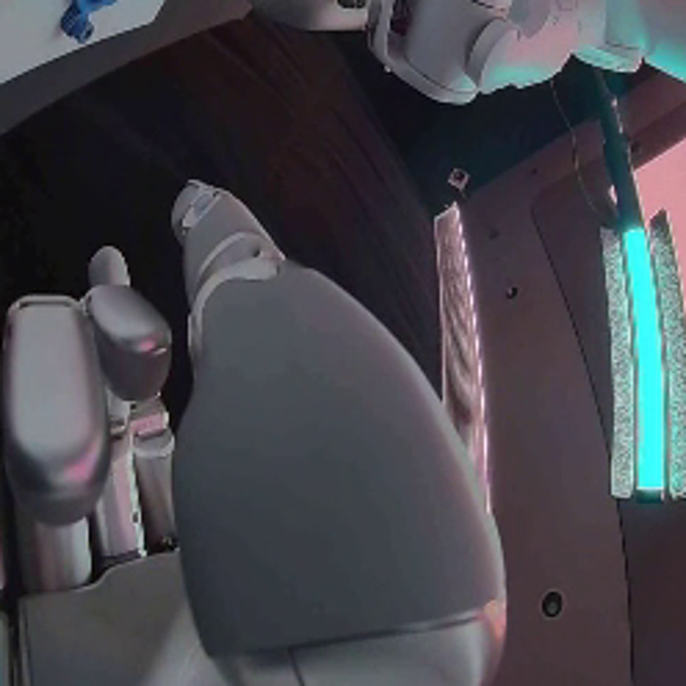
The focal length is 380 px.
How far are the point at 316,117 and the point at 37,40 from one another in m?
1.73

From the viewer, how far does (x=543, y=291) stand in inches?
73.83

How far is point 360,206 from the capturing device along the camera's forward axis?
1.85 m

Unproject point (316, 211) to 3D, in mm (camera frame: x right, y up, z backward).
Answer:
(-94, 426, -1491)

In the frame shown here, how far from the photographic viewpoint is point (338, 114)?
1.96m

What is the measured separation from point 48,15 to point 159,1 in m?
0.18

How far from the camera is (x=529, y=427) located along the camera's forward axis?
1.54 m

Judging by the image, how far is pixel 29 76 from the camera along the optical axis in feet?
0.64

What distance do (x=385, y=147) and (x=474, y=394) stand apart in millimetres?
1403

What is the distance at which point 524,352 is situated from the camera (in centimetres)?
175.9

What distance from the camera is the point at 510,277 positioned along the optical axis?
2071mm

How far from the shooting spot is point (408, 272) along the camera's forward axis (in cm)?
213.2

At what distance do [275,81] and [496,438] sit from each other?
156.6cm

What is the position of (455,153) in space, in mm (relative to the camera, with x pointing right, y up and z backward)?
(846, 1041, -2558)

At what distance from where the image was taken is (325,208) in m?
1.55

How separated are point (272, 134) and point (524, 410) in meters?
1.40

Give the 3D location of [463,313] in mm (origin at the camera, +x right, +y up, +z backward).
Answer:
(694, 127, -2149)
